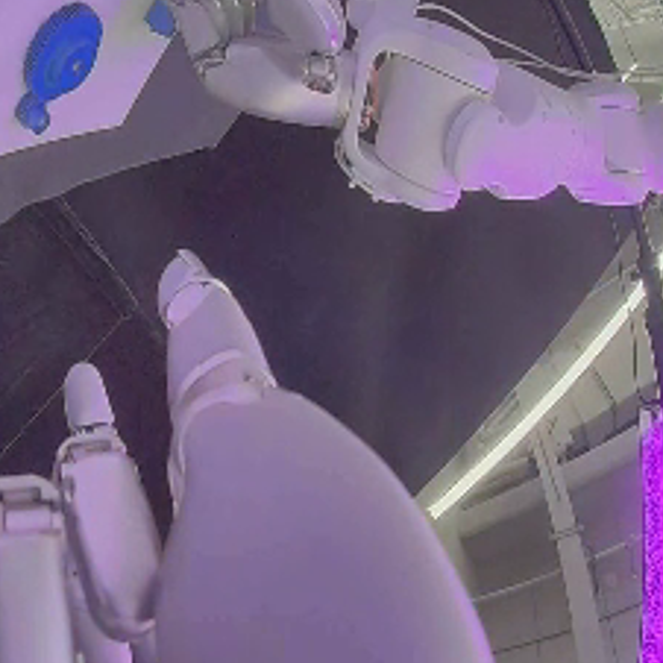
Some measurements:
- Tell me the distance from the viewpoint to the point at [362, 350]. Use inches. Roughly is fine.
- 44 inches
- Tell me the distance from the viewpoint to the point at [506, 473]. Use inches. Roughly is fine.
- 113 inches
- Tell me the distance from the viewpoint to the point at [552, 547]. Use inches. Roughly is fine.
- 103 inches
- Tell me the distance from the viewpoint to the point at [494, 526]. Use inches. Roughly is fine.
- 110 inches
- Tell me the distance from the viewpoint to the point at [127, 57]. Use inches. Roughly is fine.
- 12 inches
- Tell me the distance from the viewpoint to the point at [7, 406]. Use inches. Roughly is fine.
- 22 inches
